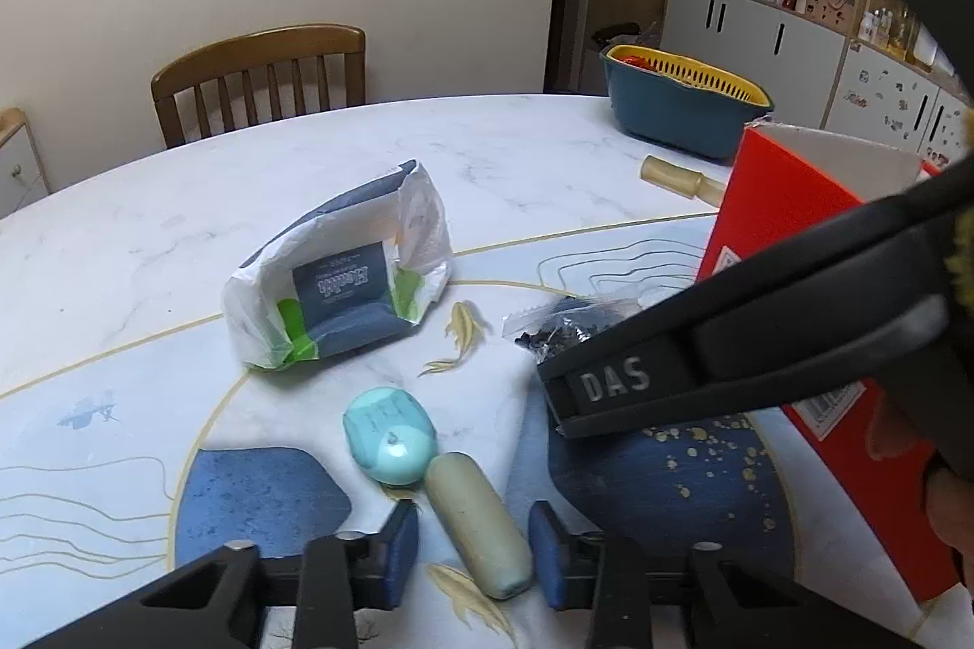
How far is the smooth pale-green cylinder from me, looking through this camera (cm)?
The distance from the camera to the smooth pale-green cylinder is 14.8 cm.
0.91 cm wide hole, the smooth pale-green cylinder pass or not
no
how far is it the smooth pale-green cylinder at 491,546 to the box at 793,176
Use cm.
In the real scene, the smooth pale-green cylinder at 491,546 and the box at 793,176 are separated by 19.1 cm, point to point.
